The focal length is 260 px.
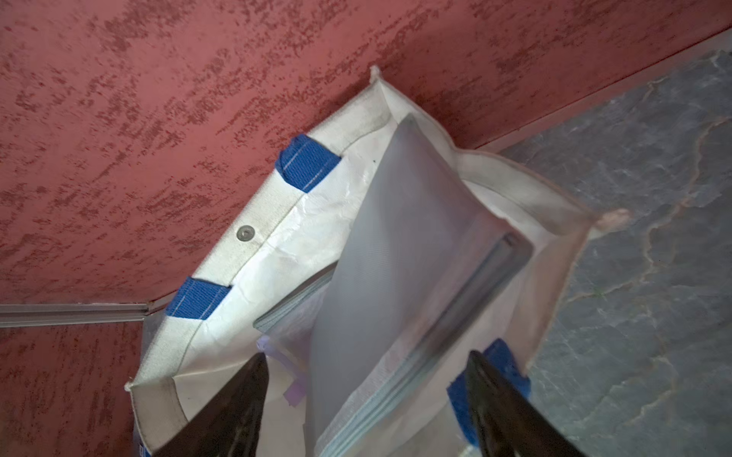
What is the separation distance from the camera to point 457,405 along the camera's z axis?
0.117 meters

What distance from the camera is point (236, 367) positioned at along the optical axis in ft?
0.920

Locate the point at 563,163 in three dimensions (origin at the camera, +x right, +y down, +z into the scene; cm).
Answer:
(24.0, -6.7, 30.4)

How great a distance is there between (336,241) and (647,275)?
307mm

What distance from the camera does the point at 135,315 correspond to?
2.257 ft

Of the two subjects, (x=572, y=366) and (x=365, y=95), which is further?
(x=572, y=366)

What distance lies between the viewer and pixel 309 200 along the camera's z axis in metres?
0.212

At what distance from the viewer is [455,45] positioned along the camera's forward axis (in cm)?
21.8

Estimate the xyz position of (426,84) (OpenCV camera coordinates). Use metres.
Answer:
(0.063, -0.125, 0.248)

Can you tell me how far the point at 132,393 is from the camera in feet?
0.684

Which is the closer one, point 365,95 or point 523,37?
point 365,95

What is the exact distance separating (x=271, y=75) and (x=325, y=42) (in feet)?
0.163

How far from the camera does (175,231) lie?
39.4 cm

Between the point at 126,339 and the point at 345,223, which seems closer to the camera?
the point at 345,223

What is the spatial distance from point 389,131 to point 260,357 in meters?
0.157

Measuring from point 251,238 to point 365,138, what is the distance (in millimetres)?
119

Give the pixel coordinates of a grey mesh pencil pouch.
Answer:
(396, 245)

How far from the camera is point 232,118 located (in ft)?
0.762
